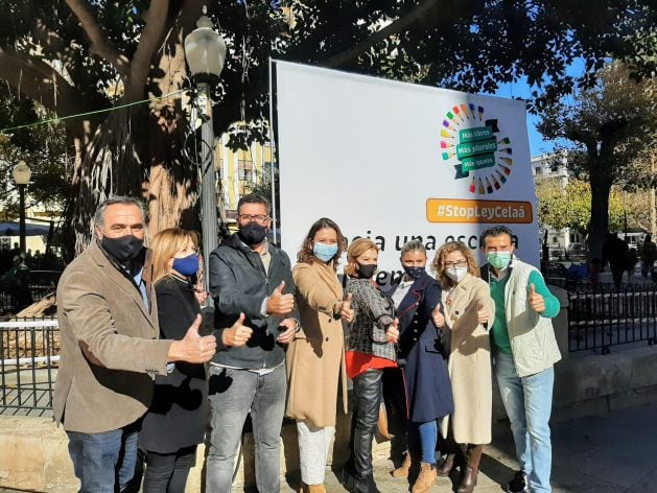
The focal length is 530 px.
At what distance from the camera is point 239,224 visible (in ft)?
10.3

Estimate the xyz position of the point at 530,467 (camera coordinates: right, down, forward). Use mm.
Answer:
(1413, 1549, 3716)

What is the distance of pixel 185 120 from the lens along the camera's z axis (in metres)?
7.67

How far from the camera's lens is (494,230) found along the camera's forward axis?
3.70 metres

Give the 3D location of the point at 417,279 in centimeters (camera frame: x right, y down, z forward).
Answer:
(61, 23, 365)

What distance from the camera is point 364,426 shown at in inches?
139

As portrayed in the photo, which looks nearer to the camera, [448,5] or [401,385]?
[401,385]

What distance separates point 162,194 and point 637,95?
58.1ft

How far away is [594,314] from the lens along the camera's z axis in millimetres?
6488

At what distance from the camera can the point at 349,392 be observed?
4.48m

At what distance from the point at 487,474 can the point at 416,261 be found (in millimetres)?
1874

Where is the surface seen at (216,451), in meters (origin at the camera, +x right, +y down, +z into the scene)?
(-0.64, 1.17, 3.02)

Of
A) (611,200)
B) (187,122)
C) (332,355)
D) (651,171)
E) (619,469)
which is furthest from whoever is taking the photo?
(611,200)

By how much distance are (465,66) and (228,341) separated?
9.63 meters

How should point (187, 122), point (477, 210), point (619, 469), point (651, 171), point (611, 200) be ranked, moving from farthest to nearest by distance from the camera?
point (611, 200), point (651, 171), point (187, 122), point (477, 210), point (619, 469)

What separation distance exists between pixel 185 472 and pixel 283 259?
4.27 feet

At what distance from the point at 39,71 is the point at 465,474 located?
7.80 meters

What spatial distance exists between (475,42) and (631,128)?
1044cm

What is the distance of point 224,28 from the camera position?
30.7 feet

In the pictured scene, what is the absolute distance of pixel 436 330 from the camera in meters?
3.68

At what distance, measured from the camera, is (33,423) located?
4025mm

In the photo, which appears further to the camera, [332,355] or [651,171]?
[651,171]
